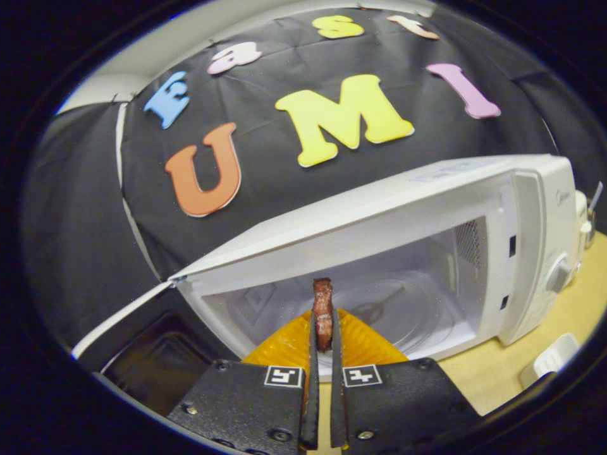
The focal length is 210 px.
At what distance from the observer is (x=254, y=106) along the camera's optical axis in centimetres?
53.0

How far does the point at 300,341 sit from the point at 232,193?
1.882 ft

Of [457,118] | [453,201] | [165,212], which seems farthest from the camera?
[165,212]

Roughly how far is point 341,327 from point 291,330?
0.099 feet

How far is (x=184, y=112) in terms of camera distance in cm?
53.5

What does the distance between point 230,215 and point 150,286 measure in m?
0.480

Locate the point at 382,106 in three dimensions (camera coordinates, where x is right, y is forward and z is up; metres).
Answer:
(0.225, 0.462, 0.407)

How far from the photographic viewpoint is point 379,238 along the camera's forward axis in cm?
13.9

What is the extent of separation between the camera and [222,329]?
0.201m

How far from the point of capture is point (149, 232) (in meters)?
0.614

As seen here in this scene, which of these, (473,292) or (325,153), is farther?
(325,153)

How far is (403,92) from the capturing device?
0.433 metres

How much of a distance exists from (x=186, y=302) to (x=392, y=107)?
26.98 inches

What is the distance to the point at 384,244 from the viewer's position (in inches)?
5.46

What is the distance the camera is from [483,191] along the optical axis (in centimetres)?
11.0

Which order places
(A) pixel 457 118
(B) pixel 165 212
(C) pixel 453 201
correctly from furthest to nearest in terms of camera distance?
(B) pixel 165 212 > (A) pixel 457 118 > (C) pixel 453 201

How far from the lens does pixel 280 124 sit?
535mm

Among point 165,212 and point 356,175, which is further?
point 165,212

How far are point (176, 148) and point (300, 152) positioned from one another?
0.449 metres

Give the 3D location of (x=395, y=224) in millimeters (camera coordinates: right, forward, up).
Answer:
(66, 135, 3)

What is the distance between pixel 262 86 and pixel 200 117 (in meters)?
0.246

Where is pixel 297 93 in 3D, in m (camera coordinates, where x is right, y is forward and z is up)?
(-0.027, 0.505, 0.478)

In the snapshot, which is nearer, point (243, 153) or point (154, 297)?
point (154, 297)
